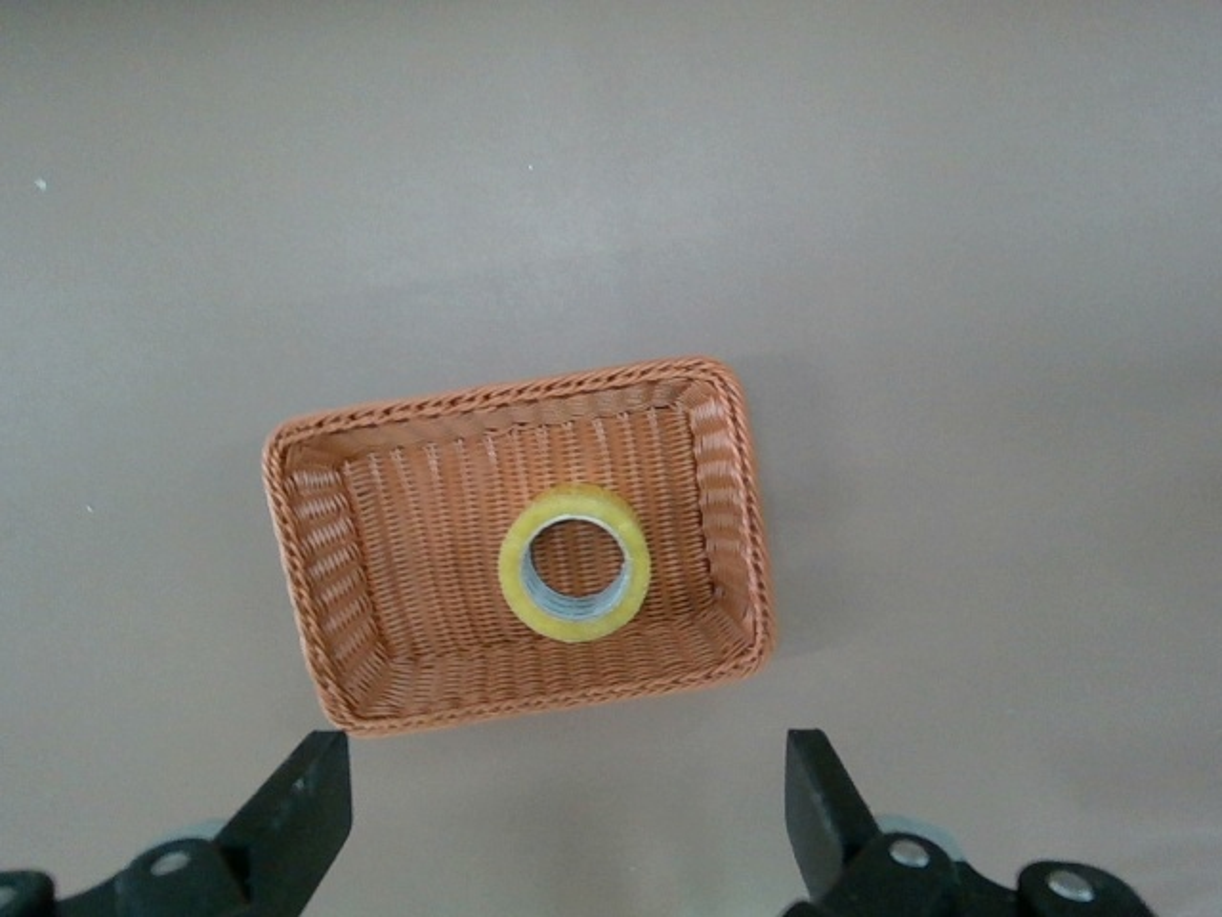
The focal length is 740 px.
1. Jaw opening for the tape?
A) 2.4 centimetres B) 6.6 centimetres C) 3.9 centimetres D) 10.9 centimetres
D
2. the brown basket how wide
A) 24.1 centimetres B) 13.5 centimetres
A
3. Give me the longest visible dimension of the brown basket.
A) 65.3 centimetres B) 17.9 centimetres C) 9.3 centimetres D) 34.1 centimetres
D
